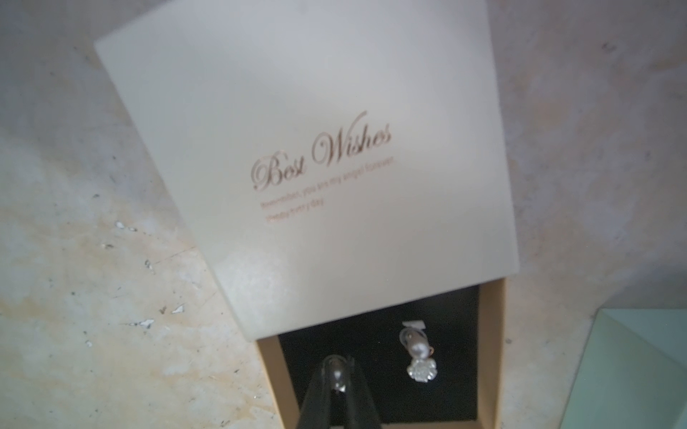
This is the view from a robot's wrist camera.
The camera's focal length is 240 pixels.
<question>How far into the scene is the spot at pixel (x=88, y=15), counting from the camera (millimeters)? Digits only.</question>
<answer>94</answer>
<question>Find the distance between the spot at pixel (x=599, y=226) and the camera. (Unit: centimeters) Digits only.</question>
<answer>10.3</answer>
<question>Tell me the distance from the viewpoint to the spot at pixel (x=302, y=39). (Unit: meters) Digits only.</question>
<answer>0.062</answer>
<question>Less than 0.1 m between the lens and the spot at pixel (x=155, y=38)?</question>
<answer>Yes</answer>
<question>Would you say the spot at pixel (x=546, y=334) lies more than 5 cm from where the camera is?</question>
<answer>Yes</answer>
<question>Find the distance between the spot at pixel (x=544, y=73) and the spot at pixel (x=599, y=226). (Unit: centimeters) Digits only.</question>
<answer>6.5</answer>
